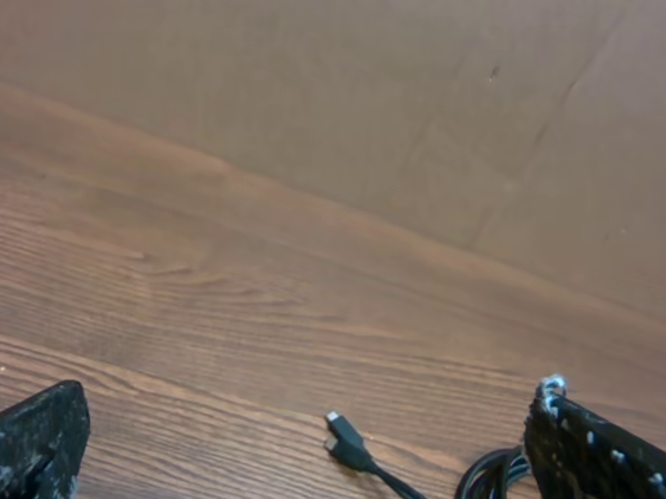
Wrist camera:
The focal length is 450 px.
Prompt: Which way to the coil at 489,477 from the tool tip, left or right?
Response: Right

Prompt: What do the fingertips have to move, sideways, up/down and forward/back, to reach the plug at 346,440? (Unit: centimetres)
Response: Right: 2.2cm, then down: 16.8cm, then forward: 13.8cm

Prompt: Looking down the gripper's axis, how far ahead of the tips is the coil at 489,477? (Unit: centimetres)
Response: 13.6cm

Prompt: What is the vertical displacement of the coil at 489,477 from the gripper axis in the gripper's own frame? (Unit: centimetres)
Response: Down: 20.2cm

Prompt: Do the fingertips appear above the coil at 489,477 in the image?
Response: Yes

